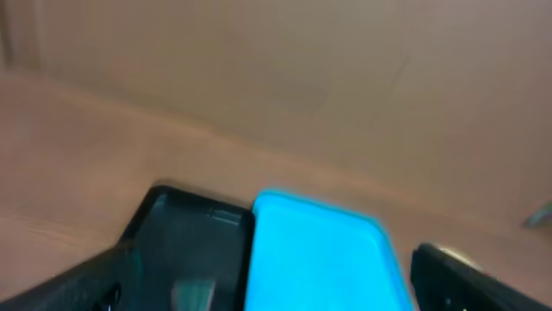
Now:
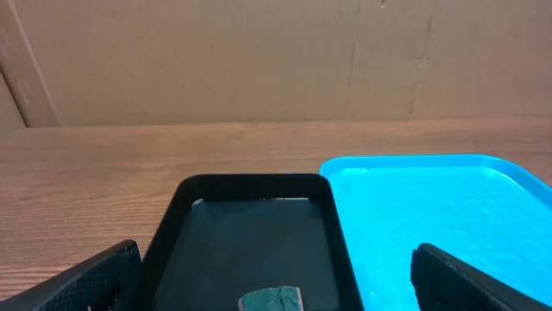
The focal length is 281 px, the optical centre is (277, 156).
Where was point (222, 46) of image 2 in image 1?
[215, 71]
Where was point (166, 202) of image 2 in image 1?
[133, 194]
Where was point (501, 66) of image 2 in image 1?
[412, 158]
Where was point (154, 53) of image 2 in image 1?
[156, 54]
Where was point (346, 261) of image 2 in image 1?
[246, 279]
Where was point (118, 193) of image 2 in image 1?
[96, 174]
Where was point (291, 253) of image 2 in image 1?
[215, 261]
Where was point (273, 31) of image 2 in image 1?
[259, 76]
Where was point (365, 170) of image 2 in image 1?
[287, 210]
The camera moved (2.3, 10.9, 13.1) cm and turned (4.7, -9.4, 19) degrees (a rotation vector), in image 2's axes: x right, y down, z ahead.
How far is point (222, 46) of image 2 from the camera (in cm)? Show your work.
Same point in image 1: (215, 71)
Lens distortion: small
With the camera's turn undone = (215, 71) rotated by (-4.7, 9.4, -19) degrees = (243, 113)
Disparity in y = 113 - 46 = 67 px
Pixels from centre = 113 - 156 = -43 px
Depth = (focal length · move down - pixels from centre · move ahead) / disparity = (281 · 10.9 - (-43) · 13.1) / 67 = (3062.9 - (-563.3)) / 67 = 3626.2 / 67 = 54.1 cm
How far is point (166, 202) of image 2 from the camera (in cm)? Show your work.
Same point in image 1: (133, 194)
Lens distortion: small
With the camera's turn undone = (133, 194) rotated by (-4.7, 9.4, -19) degrees = (207, 250)
Disparity in y = 250 - 202 = 48 px
Pixels from centre = 250 - 156 = 94 px
Depth = (focal length · move down - pixels from centre · move ahead) / disparity = (281 · 10.9 - 94 · 13.1) / 48 = (3062.9 - 1231.4) / 48 = 1831.5 / 48 = 38.2 cm
